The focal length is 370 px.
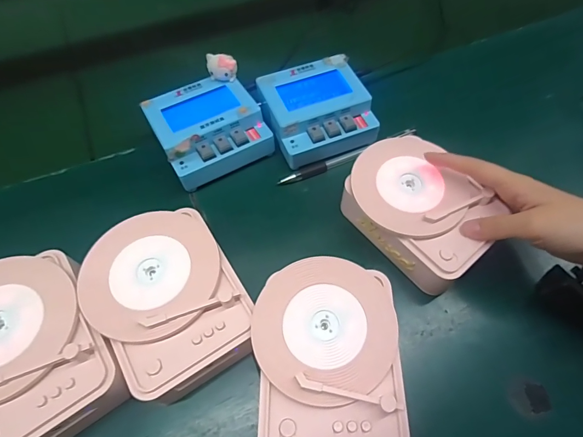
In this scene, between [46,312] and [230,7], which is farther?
[230,7]

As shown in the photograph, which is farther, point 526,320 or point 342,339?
point 526,320

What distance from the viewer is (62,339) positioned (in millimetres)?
264

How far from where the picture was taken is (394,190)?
0.315 metres

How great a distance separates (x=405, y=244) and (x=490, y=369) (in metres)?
0.120

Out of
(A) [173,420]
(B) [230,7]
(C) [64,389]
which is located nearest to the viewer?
(C) [64,389]

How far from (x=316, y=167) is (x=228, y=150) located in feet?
0.296

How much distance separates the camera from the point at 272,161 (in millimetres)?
391

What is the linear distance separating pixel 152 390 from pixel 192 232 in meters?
0.115

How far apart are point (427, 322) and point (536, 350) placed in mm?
87

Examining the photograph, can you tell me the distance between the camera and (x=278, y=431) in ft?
0.772

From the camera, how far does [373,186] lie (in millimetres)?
316

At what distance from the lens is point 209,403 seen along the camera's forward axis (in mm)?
285

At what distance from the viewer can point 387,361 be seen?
0.247 metres

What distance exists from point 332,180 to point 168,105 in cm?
18.3

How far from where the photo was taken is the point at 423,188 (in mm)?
314

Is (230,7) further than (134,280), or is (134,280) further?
(230,7)

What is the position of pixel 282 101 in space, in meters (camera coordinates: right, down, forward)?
(-0.008, -0.119, 0.374)

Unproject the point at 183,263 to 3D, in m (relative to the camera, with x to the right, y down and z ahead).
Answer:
(-0.082, 0.034, 0.290)

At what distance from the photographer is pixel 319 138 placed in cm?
36.8

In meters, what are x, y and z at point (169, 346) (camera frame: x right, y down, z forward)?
(-0.084, 0.089, 0.263)

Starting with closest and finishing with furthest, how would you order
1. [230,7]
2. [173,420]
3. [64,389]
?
[64,389] → [173,420] → [230,7]

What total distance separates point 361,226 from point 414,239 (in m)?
0.056
